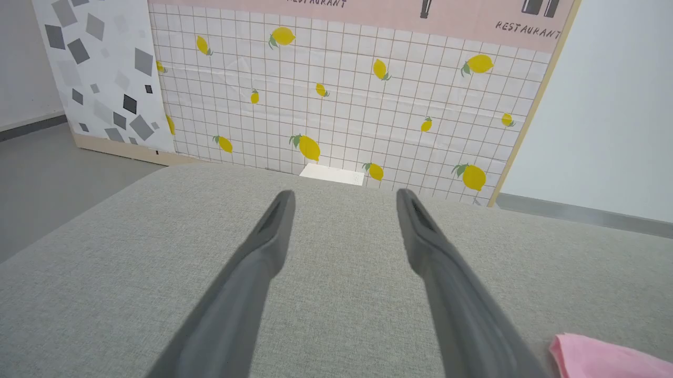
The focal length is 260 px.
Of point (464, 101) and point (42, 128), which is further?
point (42, 128)

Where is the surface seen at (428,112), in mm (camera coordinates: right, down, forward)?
(280, -201, 769)

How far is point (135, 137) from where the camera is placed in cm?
100.4

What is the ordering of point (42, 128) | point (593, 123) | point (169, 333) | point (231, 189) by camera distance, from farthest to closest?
point (42, 128) → point (593, 123) → point (231, 189) → point (169, 333)

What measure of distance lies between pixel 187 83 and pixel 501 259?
0.983 m

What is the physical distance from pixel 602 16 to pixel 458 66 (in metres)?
0.485

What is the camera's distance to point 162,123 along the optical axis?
95.2cm

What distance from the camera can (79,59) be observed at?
0.887 meters

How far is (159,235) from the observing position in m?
0.276

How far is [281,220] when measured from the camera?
0.092 meters

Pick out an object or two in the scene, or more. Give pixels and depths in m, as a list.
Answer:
- pink shorts (604, 362): 0.185 m
- lemon-patterned tiled wall (342, 94): 0.794 m

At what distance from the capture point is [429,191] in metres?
0.875

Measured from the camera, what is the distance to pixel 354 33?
71.2cm

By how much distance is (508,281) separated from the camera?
26.0 centimetres

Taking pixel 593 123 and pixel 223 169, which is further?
pixel 593 123

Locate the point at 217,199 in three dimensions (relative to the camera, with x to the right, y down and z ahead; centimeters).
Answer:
(-15.4, 2.6, 34.3)

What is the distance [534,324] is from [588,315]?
2.54 inches

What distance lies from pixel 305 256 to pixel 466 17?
0.725 meters
